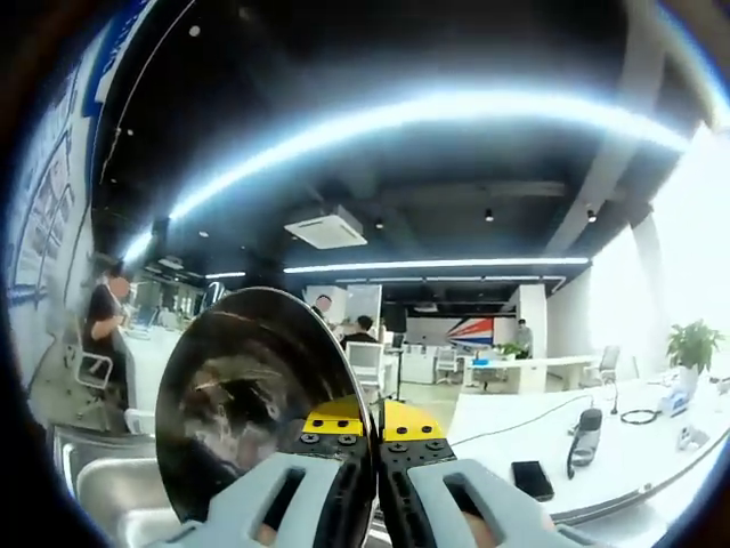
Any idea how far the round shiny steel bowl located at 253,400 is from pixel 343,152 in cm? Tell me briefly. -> ~248 cm
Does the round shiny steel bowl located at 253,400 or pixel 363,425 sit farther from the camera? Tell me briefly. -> The round shiny steel bowl located at 253,400 is the farther one.
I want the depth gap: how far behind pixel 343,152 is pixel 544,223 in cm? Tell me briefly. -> Pixel 544,223 sits 76 cm further back.
